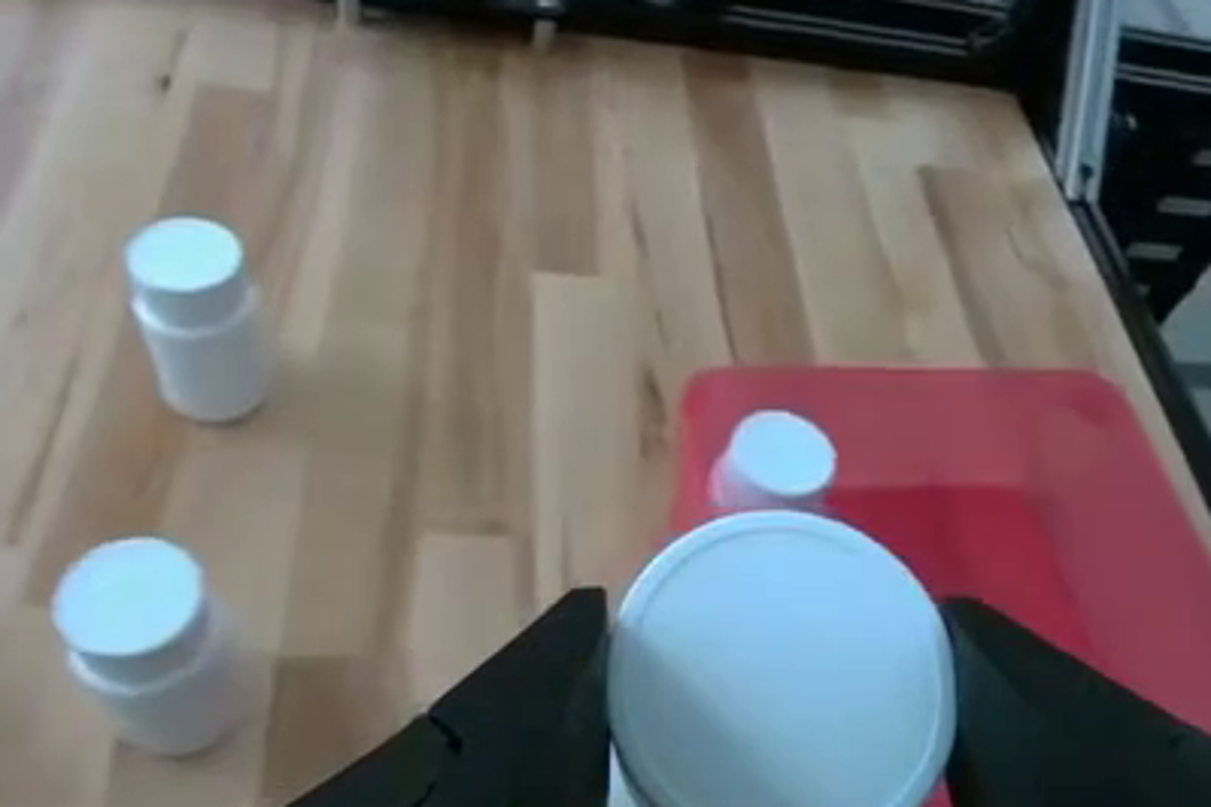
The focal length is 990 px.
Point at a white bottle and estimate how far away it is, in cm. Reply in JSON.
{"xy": [195, 301], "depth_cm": 32.8}
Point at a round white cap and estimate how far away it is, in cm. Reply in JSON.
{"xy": [784, 668], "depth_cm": 9.6}
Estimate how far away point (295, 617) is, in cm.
34.0
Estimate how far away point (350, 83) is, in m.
0.51
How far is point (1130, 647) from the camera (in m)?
0.39
